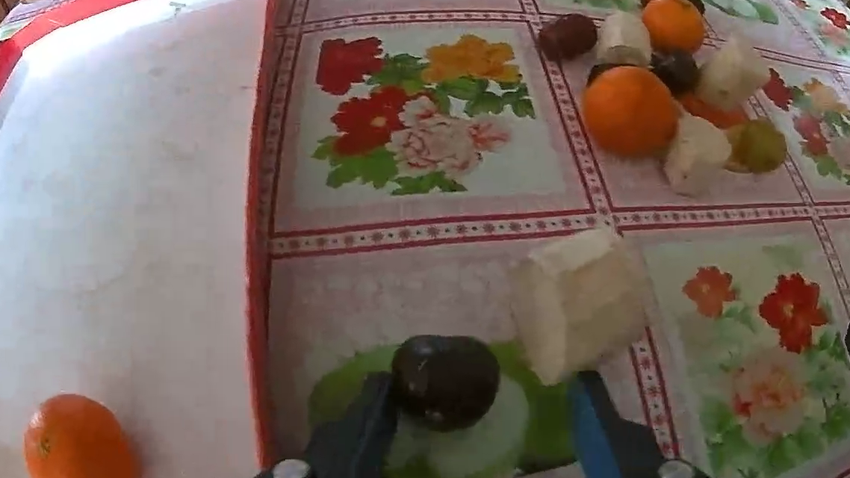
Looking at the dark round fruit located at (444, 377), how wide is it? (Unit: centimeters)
Roughly 2.7 cm

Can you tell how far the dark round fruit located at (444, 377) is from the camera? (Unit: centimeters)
Roughly 10.9 cm

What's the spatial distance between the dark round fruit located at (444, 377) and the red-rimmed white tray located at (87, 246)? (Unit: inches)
Roughly 5.8 in

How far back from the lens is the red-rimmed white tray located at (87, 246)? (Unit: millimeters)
Roughly 127 mm

